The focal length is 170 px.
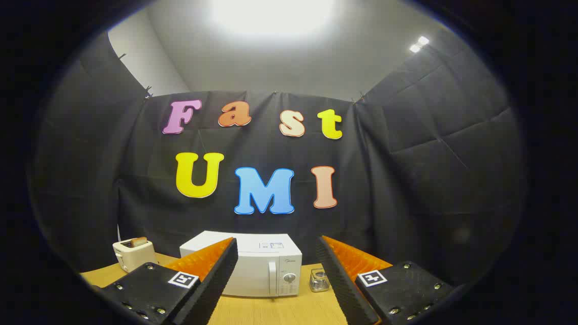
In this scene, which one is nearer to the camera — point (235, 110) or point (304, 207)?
point (304, 207)

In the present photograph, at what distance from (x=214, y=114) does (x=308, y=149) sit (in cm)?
70.5

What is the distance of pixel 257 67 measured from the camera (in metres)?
2.066

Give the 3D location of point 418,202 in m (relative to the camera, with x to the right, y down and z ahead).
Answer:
(0.607, 0.195, 0.582)

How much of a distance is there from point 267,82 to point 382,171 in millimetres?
2262

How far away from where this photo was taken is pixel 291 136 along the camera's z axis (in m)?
1.079

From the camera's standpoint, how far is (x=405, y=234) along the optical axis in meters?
0.590

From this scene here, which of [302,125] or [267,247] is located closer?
[267,247]

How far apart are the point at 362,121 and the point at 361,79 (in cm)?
160.8

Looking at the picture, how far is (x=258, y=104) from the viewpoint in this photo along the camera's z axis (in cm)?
113.4

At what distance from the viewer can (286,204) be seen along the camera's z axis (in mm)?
928

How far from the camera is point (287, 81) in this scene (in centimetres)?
228.9

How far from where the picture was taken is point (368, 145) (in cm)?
102.7

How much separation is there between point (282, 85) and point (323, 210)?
2.256 metres

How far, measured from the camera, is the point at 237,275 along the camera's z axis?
381 millimetres

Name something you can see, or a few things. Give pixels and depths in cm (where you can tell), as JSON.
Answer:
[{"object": "round dial", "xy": [289, 277], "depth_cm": 40.4}, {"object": "wooden worktop", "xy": [279, 316]}]

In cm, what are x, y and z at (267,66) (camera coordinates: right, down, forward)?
(-29.2, -161.7, 205.1)

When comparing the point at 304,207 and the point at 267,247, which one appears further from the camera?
the point at 304,207
